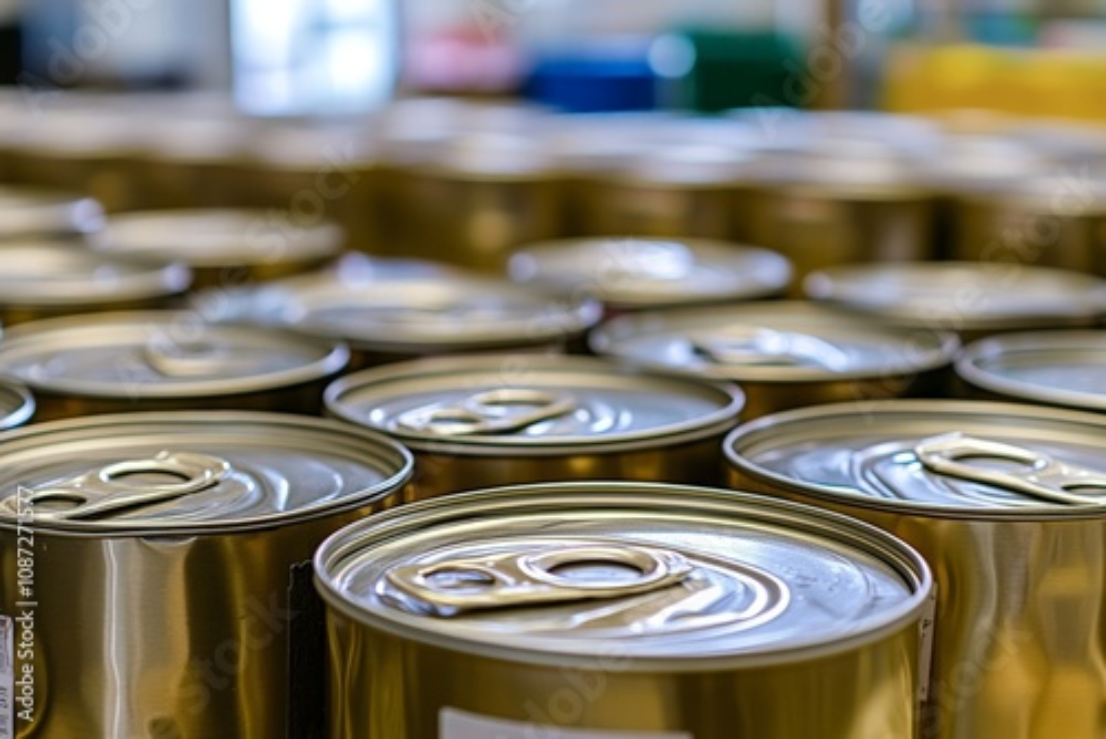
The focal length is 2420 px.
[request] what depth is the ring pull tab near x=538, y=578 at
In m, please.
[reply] 0.317
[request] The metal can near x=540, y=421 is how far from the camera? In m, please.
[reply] 0.398
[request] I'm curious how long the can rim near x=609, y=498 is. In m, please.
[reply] 0.085
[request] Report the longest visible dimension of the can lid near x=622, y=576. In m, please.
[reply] 0.081
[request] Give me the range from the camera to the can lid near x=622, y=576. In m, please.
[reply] 0.324
